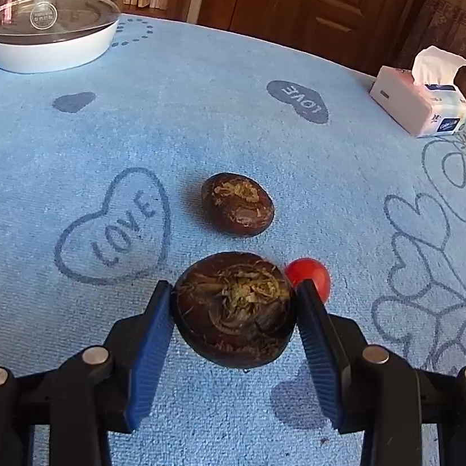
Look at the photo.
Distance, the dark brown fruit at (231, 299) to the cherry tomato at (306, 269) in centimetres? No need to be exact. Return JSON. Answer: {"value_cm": 7}
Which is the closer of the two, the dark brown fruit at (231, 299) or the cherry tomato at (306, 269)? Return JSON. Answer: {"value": "dark brown fruit"}
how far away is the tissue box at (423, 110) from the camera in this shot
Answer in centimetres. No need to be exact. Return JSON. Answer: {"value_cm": 34}
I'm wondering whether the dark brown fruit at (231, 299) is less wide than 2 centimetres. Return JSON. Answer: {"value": false}
